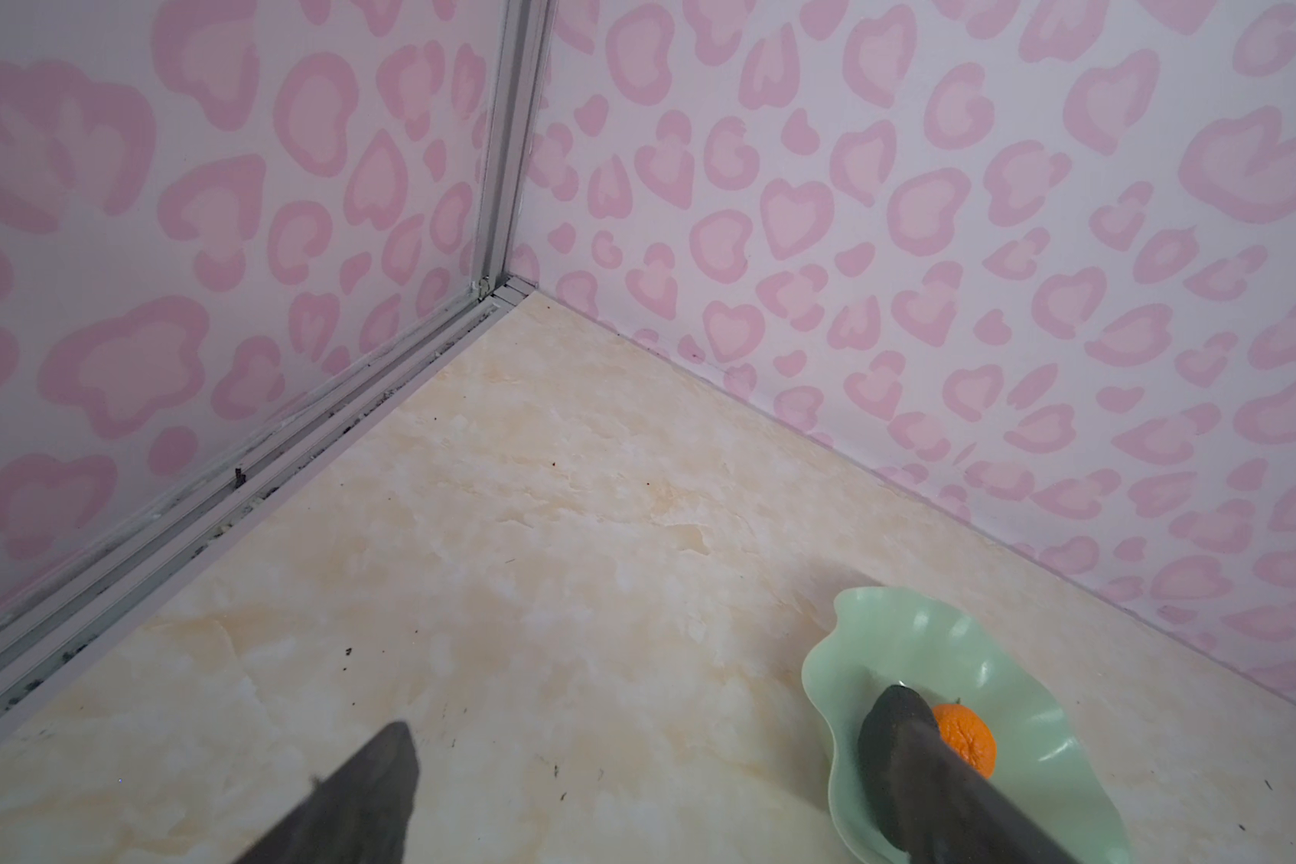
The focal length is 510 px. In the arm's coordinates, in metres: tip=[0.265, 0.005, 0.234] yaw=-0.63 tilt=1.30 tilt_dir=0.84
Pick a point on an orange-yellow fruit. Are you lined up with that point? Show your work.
Orange-yellow fruit: pixel (962, 728)
Where the gripper would land if lowered vertically: below the picture
Gap right in the picture ≈ 0.302 m
Gap up in the picture ≈ 0.104 m
Picture right, in the arm's axes = (cos(yaw), sin(yaw)) = (cos(-0.63), sin(-0.63)) = (0.808, -0.589)
Picture up, in the arm's axes = (-sin(yaw), cos(yaw)) = (0.589, 0.808)
Move = gap right × picture right + gap up × picture up = 0.302 × (0.808, -0.589) + 0.104 × (0.589, 0.808) = (0.305, -0.094) m
New position = tip + move = (0.265, 0.005) + (0.305, -0.094) = (0.570, -0.089) m
Distance to move = √(0.305² + (-0.094)²) = 0.319 m
Lined up (within 0.02 m)? 0.319 ≥ 0.02, so no
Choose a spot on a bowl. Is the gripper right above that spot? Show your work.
Bowl: pixel (906, 639)
Where the gripper would land if lowered vertically: below the picture
Gap right in the picture ≈ 0.291 m
Gap up in the picture ≈ 0.168 m
Picture right, in the arm's axes = (cos(yaw), sin(yaw)) = (cos(-0.63), sin(-0.63)) = (0.808, -0.589)
Picture up, in the arm's axes = (-sin(yaw), cos(yaw)) = (0.589, 0.808)
Move = gap right × picture right + gap up × picture up = 0.291 × (0.808, -0.589) + 0.168 × (0.589, 0.808) = (0.334, -0.036) m
New position = tip + move = (0.265, 0.005) + (0.334, -0.036) = (0.599, -0.031) m
Distance to move = √(0.334² + (-0.036)²) = 0.336 m
Lined up (within 0.02 m)? 0.336 ≥ 0.02, so no
